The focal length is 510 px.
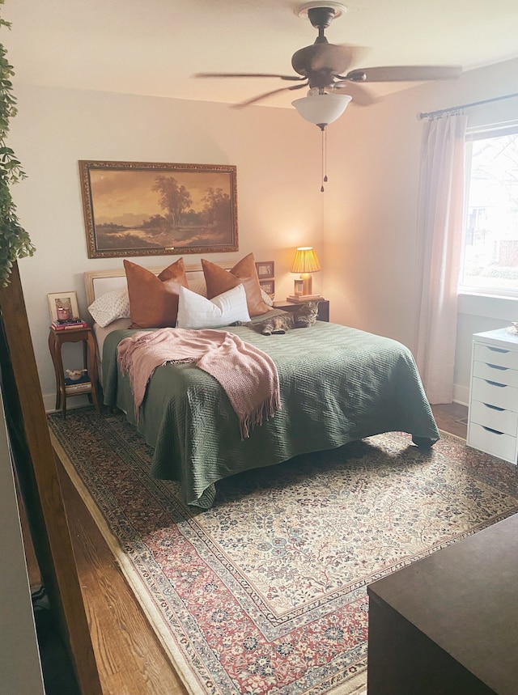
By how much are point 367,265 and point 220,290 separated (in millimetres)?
1525

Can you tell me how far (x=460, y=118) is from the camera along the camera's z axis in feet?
12.4

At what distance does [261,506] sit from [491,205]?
2850mm

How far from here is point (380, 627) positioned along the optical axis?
1.06 meters

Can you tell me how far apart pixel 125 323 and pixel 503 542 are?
3.37 meters

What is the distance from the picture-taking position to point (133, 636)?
1.89 m

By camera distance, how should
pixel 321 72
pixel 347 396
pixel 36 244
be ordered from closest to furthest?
1. pixel 321 72
2. pixel 347 396
3. pixel 36 244

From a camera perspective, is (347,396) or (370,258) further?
(370,258)

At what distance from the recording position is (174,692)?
1.66 metres

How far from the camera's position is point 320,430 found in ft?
9.82

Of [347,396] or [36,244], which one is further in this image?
[36,244]

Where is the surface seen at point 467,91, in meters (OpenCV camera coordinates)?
(1.55, -1.91, 3.79)

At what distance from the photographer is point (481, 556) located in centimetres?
114

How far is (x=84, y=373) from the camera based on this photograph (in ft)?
13.9

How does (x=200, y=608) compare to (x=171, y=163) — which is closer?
(x=200, y=608)

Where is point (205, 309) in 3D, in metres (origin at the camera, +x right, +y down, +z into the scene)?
(-0.41, -0.30, 3.97)

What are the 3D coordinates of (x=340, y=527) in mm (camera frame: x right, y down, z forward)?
(402, 892, 2521)

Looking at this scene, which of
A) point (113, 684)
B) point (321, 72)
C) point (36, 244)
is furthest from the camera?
point (36, 244)

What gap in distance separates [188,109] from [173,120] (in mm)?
174

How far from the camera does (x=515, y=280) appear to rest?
12.4 ft

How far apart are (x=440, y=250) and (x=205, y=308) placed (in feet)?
6.25

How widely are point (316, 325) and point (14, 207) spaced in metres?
3.13

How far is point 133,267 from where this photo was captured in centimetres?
409
